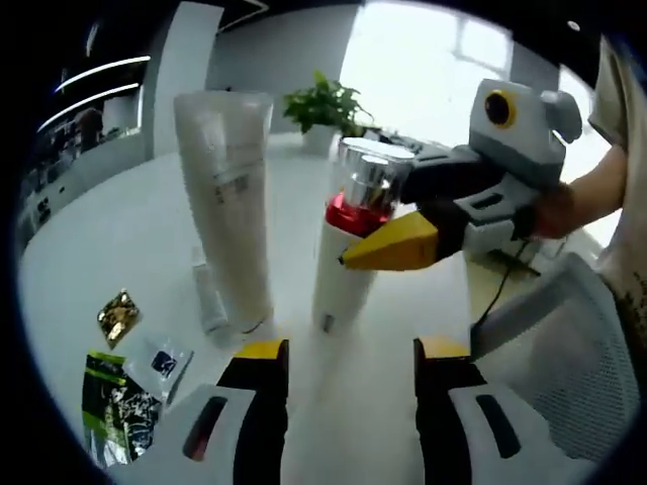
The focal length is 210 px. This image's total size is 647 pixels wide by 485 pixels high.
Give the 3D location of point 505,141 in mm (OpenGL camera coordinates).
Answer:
(107, 71, -98)

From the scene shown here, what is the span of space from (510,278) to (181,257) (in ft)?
7.688

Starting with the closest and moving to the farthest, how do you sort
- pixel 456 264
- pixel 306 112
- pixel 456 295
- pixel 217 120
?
pixel 217 120 < pixel 456 295 < pixel 456 264 < pixel 306 112

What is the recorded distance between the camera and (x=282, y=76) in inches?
73.03

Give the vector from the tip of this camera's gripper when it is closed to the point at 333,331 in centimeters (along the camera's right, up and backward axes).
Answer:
(-0.7, -2.3, -5.8)

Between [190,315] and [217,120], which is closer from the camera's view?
[217,120]

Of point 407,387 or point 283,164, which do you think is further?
point 283,164

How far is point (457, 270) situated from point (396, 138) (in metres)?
1.241

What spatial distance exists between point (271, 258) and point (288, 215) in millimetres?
119

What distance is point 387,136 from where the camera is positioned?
4.079ft

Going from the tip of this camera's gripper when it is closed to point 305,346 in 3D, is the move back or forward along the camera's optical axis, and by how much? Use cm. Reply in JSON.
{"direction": "forward", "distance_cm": 5.4}

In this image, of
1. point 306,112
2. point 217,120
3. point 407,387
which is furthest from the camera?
point 306,112

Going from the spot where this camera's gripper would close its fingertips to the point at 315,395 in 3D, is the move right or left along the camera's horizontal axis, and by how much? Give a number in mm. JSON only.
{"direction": "left", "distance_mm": 20}

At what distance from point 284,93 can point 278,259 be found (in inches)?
102.41

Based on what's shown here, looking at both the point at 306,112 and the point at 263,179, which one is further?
the point at 306,112

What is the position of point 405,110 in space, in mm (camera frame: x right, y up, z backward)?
(634, 1414, -1799)

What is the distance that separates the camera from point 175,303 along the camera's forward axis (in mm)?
173

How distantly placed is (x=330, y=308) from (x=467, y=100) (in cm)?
239.1

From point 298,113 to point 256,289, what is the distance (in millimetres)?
872

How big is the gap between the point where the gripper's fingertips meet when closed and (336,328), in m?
0.055

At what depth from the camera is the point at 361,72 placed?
5.532 feet

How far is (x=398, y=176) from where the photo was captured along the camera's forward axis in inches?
4.17

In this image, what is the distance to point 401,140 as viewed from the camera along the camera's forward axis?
1278mm

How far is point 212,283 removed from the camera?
0.177 meters

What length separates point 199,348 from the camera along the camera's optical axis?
0.146m

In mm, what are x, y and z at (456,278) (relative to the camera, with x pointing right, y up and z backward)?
(175, -46, -300)

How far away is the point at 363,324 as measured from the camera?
0.210 metres
